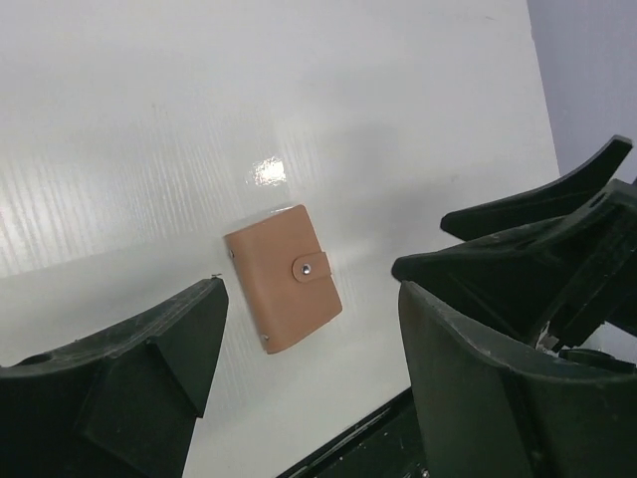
Taking the point at [486, 176] as the reference, the point at [540, 21] is farther away by 16.2cm.
Taking the point at [452, 123] as the reference, the point at [561, 109] is farther away by 19.0cm.
Taking the point at [70, 123] as the reference, the point at [448, 140] is farther away by 21.8cm.
In this image, the depth of the point at [523, 212] is roughly 24.1cm.
The real-world distance between the point at [523, 212] and the point at [448, 140] is approximately 25.5cm.
The direct distance between the point at [540, 21] and the point at [70, 123] works out to 75.2cm.
The distance separating the point at [561, 109] and the point at [452, 123] is roughly 32.5cm.
